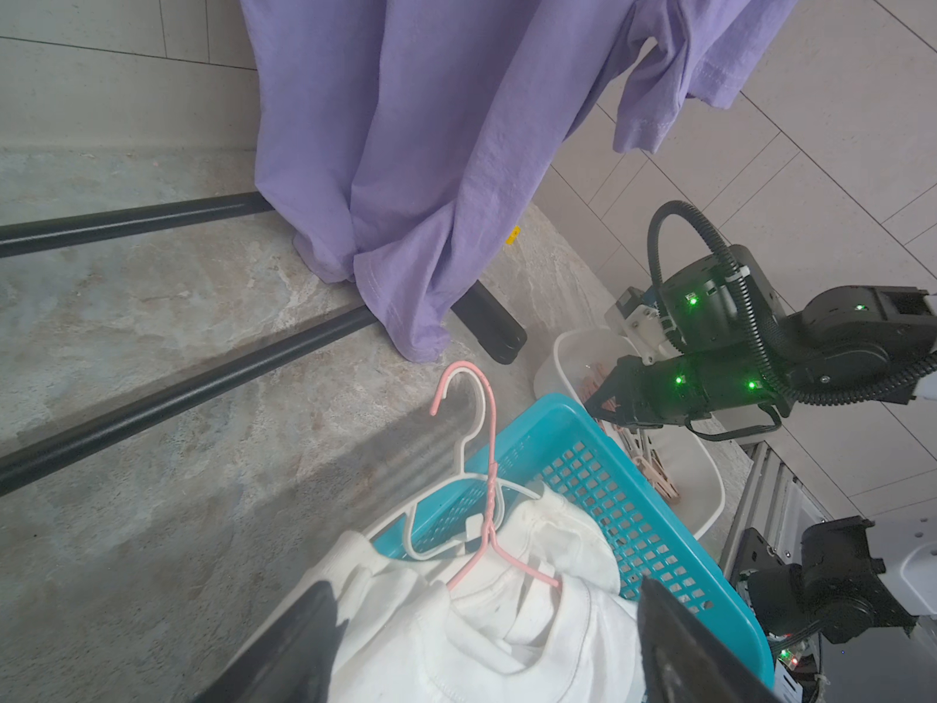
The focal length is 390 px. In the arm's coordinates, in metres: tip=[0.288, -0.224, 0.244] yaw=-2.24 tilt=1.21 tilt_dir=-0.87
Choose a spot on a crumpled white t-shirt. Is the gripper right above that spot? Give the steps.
Crumpled white t-shirt: pixel (404, 632)
Where the gripper would land: (377, 646)
Gap right in the picture ≈ 0.012 m
Gap up in the picture ≈ 0.006 m
Picture right, in the arm's axes = (cos(yaw), sin(yaw)) = (cos(-2.24), sin(-2.24)) = (-0.620, -0.784)
Picture up, in the arm's axes = (-sin(yaw), cos(yaw)) = (0.784, -0.620)
Move = gap right × picture right + gap up × picture up = 0.012 × (-0.620, -0.784) + 0.006 × (0.784, -0.620) = (-0.003, -0.013) m
Target = tip + move = (0.288, -0.224) + (-0.003, -0.013) = (0.285, -0.237) m
Length of the move = √((-0.003)² + (-0.013)²) = 0.013 m
Lined up (within 0.02 m)? 0.013 < 0.02, so yes
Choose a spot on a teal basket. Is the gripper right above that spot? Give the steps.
Teal basket: pixel (588, 488)
Where the gripper would land: (377, 646)
Gap right in the picture ≈ 0.184 m
Gap up in the picture ≈ 0.125 m
Picture right, in the arm's axes = (cos(yaw), sin(yaw)) = (cos(-2.24), sin(-2.24)) = (-0.620, -0.784)
Picture up, in the arm's axes = (-sin(yaw), cos(yaw)) = (0.784, -0.620)
Move = gap right × picture right + gap up × picture up = 0.184 × (-0.620, -0.784) + 0.125 × (0.784, -0.620) = (-0.016, -0.222) m
Target = tip + move = (0.288, -0.224) + (-0.016, -0.222) = (0.272, -0.446) m
Length of the move = √((-0.016)² + (-0.222)²) = 0.223 m
Lined up (within 0.02 m)? 0.223 ≥ 0.02, so no
